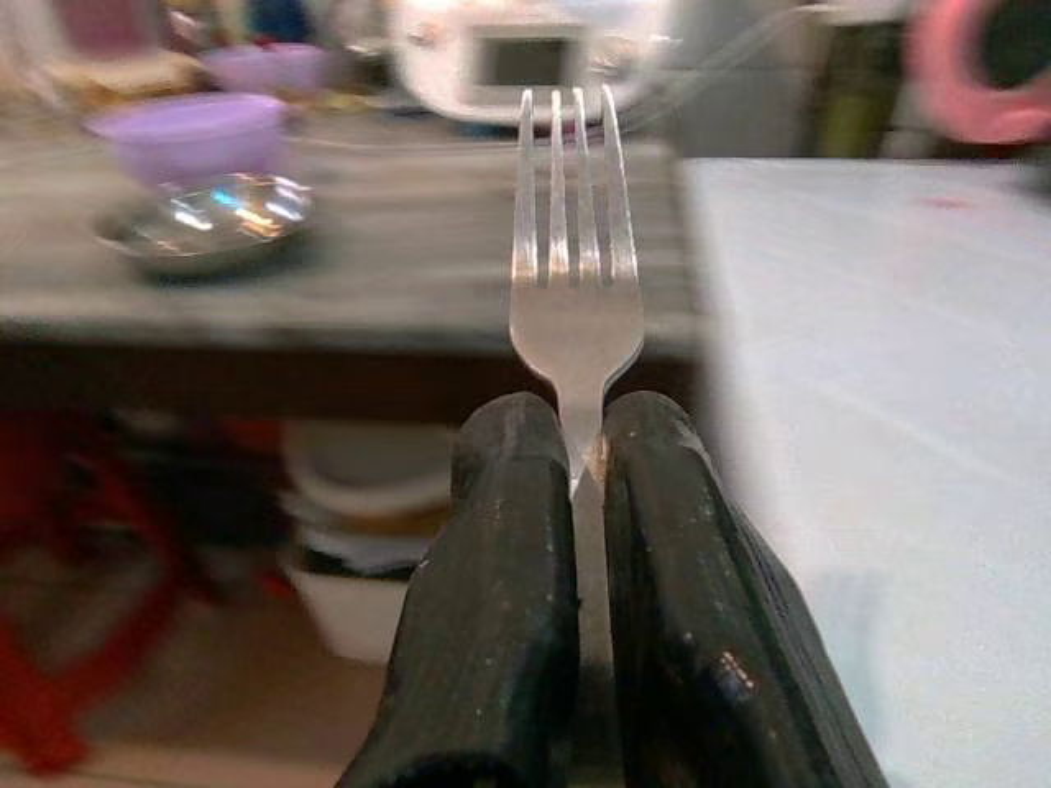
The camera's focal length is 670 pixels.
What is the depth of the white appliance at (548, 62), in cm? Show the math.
Real size ≈ 27.8 cm
Edges: (396, 62), (659, 62)
Size in the image = 659 - 396 = 263 px
Distance from the camera = focal length * real size / size in the image = 670 * 27.8 / 263 = 70.8 cm
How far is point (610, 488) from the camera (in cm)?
7.9
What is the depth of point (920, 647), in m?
0.178
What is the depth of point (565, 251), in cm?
13.2
